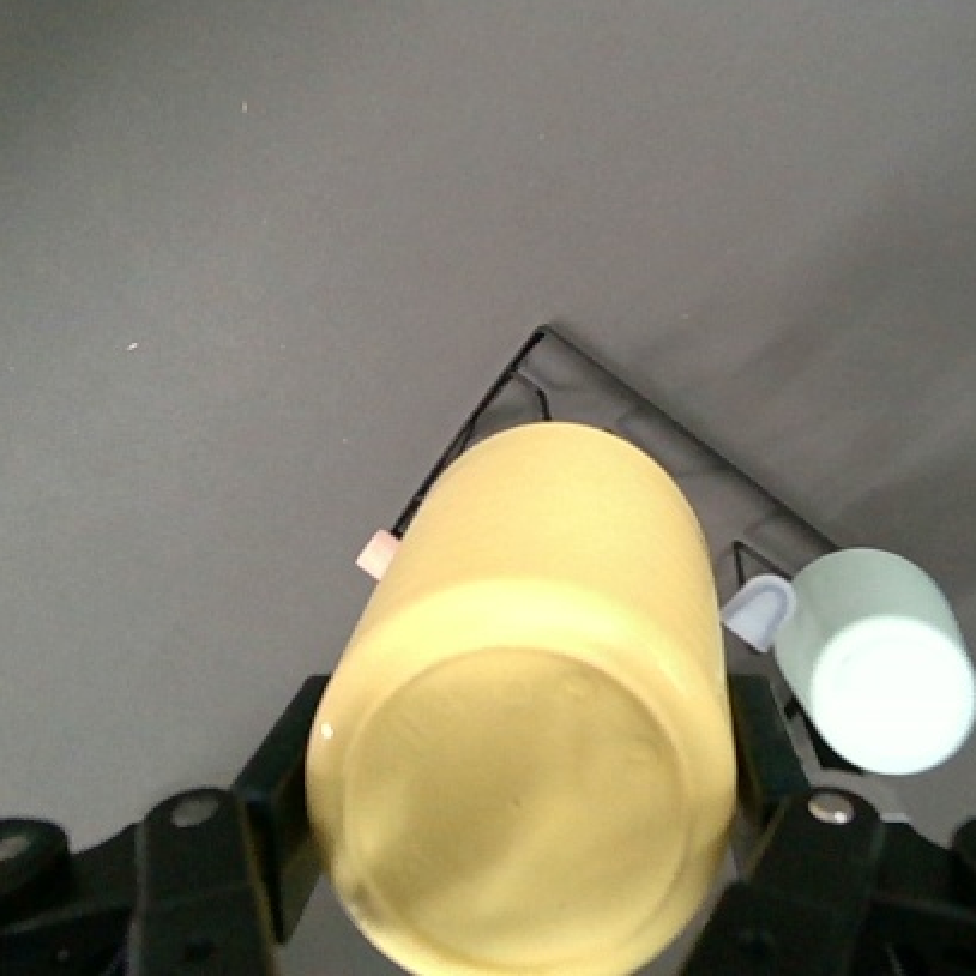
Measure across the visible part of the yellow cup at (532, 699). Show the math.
True span ~ 5.6 cm
Edge pixels: (324, 699), (725, 699)
Apparent span = 725 - 324 = 401 px
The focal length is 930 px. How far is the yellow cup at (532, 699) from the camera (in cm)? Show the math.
Depth = focal length * true span / apparent span = 930 * 5.6 / 401 = 13.0 cm
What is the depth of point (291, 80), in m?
0.419
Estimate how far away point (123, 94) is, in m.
0.419
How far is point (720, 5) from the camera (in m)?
0.413
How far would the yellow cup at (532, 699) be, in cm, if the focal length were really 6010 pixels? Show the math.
Depth = focal length * true span / apparent span = 6010 * 5.6 / 401 = 83.9 cm
